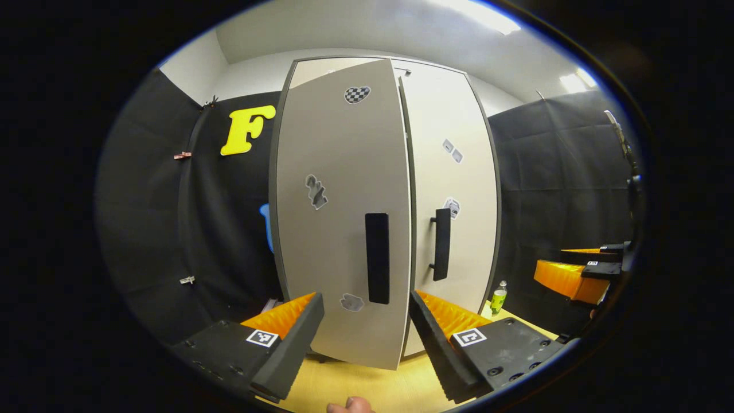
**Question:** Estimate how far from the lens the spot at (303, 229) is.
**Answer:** 0.315 m

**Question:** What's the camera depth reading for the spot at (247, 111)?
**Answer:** 0.743 m

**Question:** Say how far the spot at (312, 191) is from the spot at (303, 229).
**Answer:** 0.079 m

